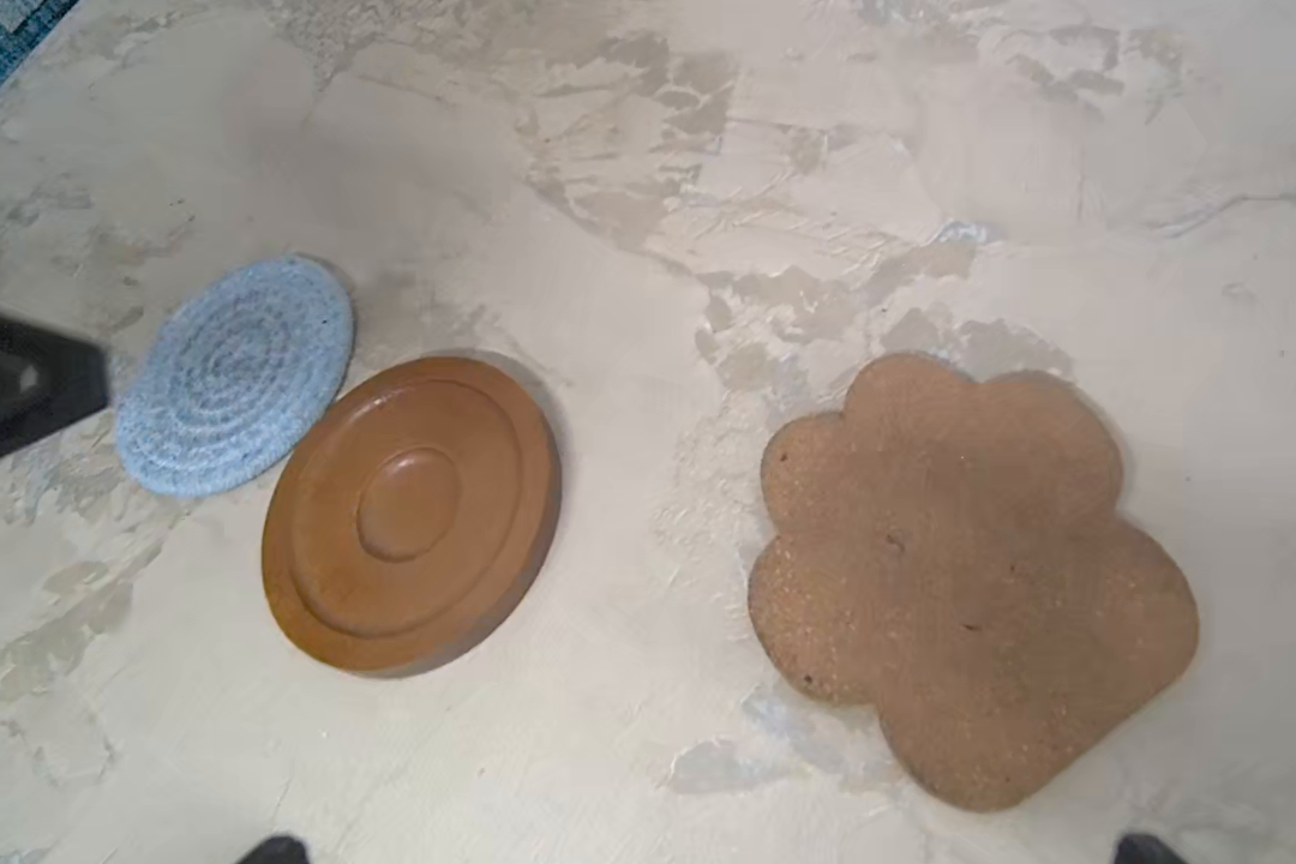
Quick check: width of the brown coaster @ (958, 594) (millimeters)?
Close to 113 millimeters.
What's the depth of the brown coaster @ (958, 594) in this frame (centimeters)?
The depth is 23.0 centimeters.
